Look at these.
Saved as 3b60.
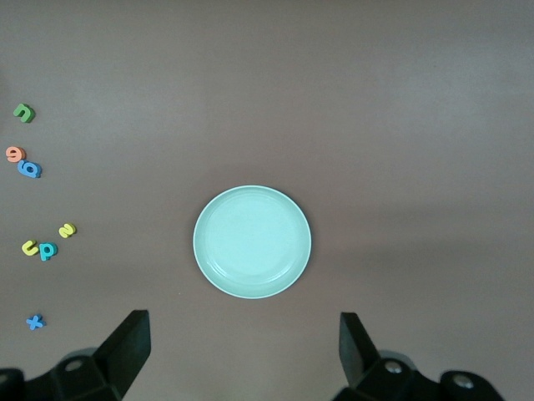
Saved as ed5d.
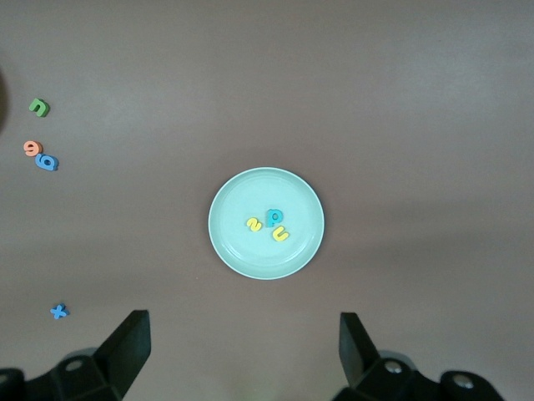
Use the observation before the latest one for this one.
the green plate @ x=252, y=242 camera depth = 0.56 m
